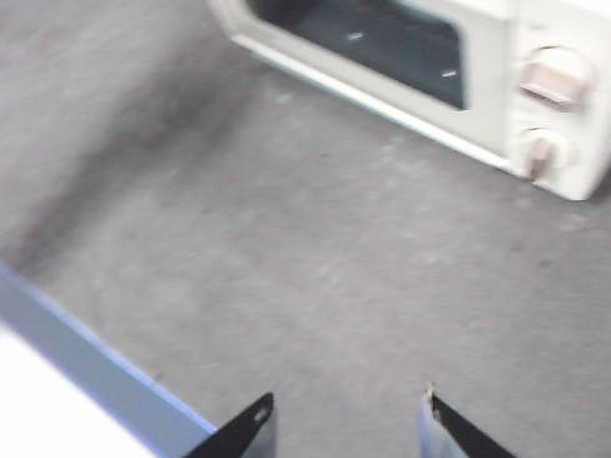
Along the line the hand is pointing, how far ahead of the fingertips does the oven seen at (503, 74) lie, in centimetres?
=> 27.0
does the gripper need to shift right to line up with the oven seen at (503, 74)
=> yes
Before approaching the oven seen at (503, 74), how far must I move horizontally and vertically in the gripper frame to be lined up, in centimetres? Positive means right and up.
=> 9.8, 7.5
